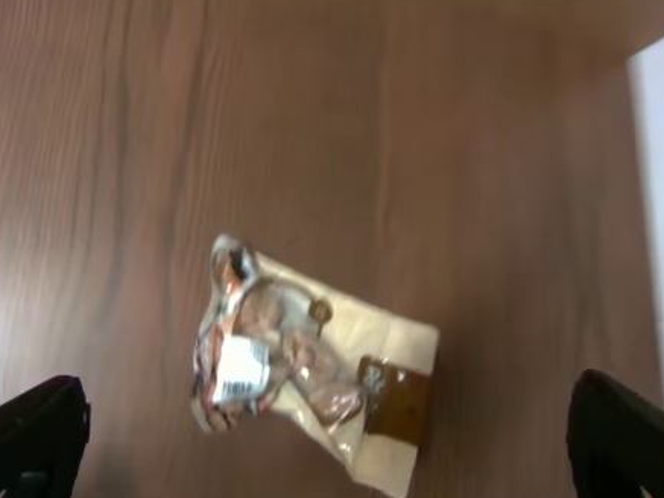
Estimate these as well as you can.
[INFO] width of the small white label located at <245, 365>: 3.9 centimeters
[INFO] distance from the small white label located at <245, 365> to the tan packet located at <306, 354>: 5.8 centimeters
